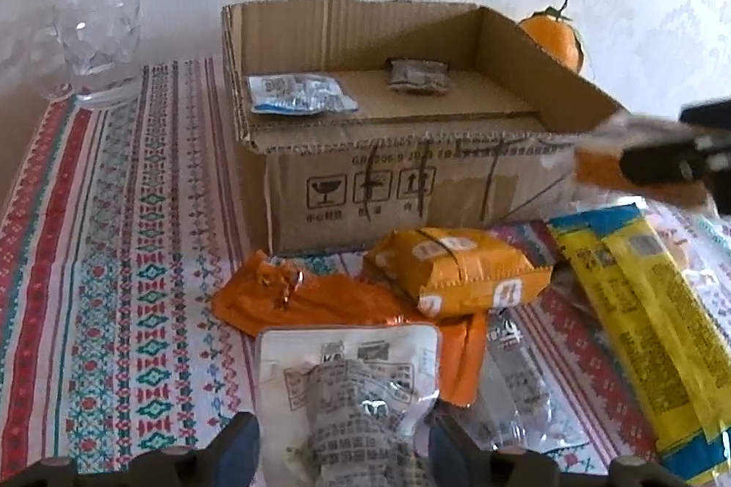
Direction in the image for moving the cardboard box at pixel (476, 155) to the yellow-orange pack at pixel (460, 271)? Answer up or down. Down
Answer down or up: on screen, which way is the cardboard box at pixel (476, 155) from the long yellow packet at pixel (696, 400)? Up
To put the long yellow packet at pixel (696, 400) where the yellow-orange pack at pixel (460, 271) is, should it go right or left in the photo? Left
